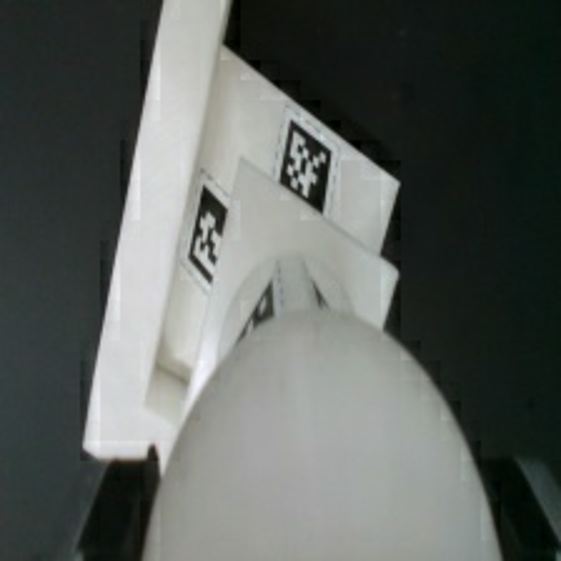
* **greater camera distance (point 48,118, point 477,399):** point 477,399
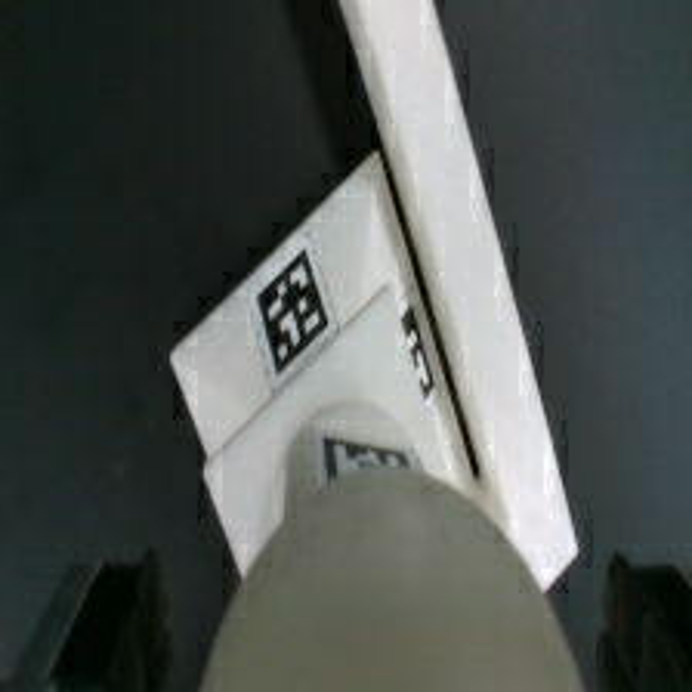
* **greater camera distance (point 579,526, point 91,97):** point 579,526
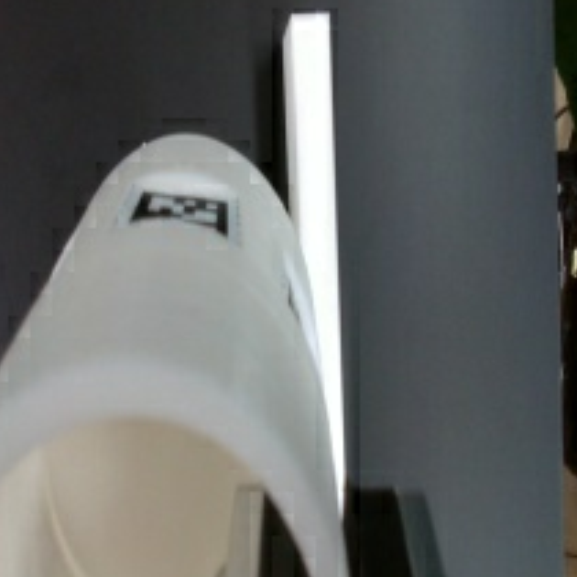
* **greater camera distance (point 523,273, point 146,15):** point 523,273
